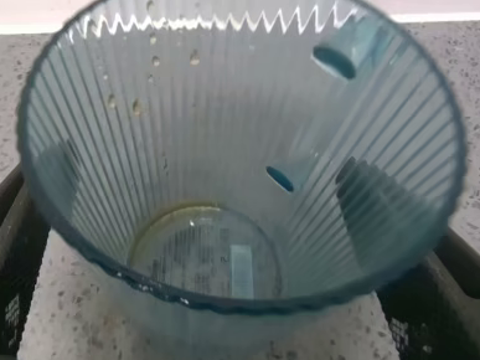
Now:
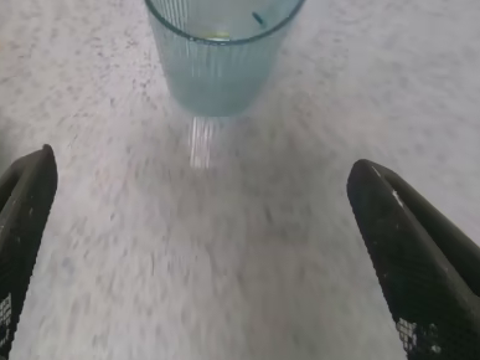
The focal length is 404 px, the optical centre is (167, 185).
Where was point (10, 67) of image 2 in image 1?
out of view
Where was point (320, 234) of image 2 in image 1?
out of view
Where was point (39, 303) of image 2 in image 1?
out of view
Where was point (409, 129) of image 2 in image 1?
out of view
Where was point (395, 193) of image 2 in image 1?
on the gripper
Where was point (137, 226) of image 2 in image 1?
out of view
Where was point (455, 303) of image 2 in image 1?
on the gripper
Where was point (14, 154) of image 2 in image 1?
out of view
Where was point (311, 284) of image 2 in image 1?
out of view
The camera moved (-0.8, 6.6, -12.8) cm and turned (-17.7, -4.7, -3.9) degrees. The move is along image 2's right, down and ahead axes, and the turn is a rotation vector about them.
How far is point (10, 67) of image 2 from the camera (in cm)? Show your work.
Match in image 1: out of view, so can't triangulate
Depth: about 31.6 cm
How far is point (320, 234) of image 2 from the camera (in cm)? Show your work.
Match in image 1: out of view, so can't triangulate
Depth: about 26.9 cm
